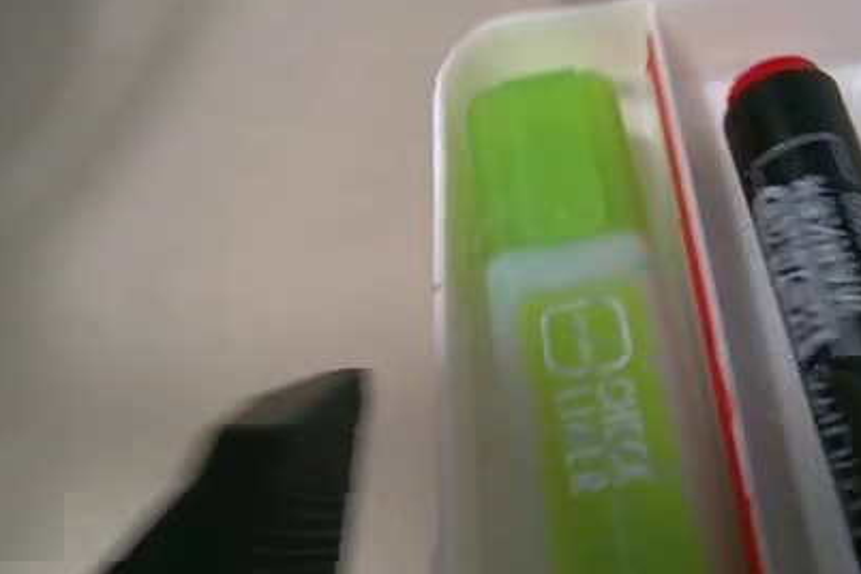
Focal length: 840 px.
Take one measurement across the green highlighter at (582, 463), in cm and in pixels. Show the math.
Real span ~ 2.4 cm
Opposite edges: (512, 476), (681, 447)
Span in pixels = sqrt((681 - 512)**2 + (476 - 447)**2) = 171 px
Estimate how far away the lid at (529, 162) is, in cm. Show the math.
Real span ~ 2.7 cm
Opposite edges: (474, 173), (628, 145)
Span in pixels = sqrt((628 - 474)**2 + (173 - 145)**2) = 157 px
Depth = focal length * real span / span in pixels = 840 * 2.7 / 157 = 14.4 cm
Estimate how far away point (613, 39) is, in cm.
16.4
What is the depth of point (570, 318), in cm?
12.8
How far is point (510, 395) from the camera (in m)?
0.125
